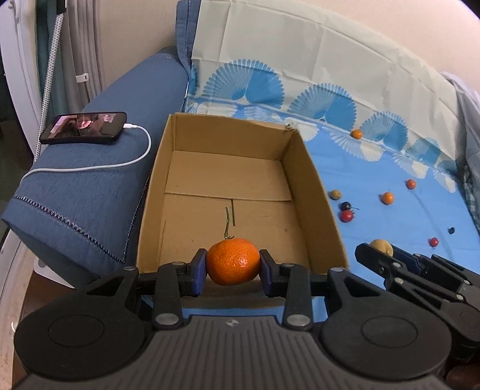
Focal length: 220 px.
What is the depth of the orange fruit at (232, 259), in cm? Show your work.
Physical size: about 2.8 cm
Opposite edges: (230, 238), (235, 284)
Size in the image = sqrt((235 - 230)^2 + (284 - 238)^2) = 46 px
Depth = focal length * physical size / size in the image = 220 * 2.8 / 46 = 13.4 cm
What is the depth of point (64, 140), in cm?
27.0
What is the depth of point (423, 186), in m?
0.648
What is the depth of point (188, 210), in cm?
40.4
